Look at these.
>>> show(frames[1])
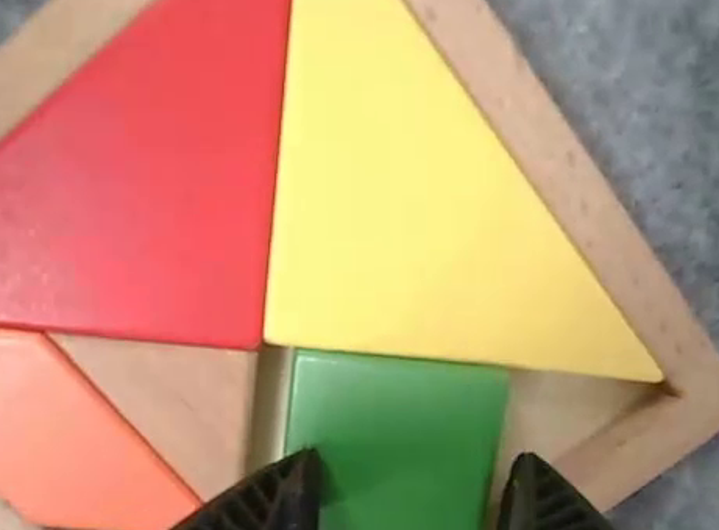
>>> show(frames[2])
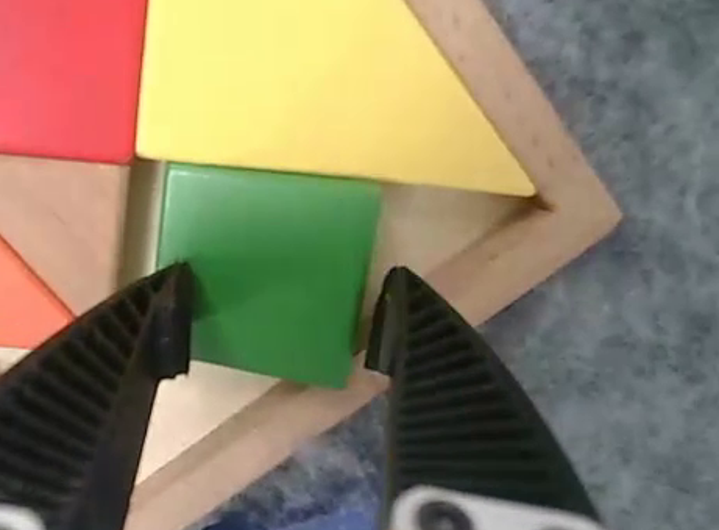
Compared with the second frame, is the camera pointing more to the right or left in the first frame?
left
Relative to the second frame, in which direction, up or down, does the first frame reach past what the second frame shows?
up
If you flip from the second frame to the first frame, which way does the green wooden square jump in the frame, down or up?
down
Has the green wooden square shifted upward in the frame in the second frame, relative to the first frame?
yes
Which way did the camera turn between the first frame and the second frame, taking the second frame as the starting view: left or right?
left
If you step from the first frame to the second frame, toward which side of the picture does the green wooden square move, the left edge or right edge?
left edge
